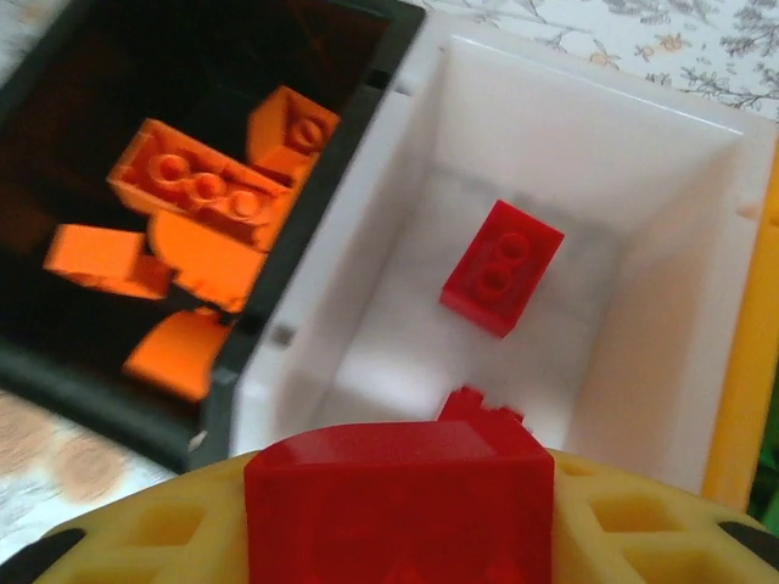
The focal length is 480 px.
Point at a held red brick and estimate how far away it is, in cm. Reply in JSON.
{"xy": [396, 481], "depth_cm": 6.7}
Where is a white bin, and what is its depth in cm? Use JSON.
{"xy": [633, 353], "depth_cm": 16.6}
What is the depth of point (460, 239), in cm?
22.0
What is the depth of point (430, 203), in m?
0.225
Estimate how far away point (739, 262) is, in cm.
13.5
